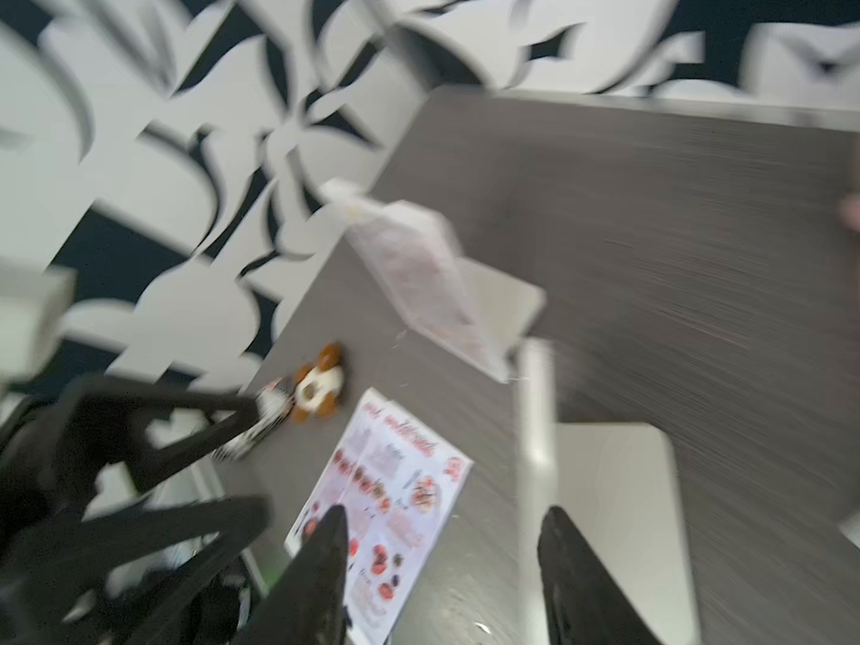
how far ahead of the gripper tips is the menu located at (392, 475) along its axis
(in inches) About 10.8in, forward only.
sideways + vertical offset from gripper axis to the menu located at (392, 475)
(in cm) It's 7.9cm to the left and 30.4cm down.
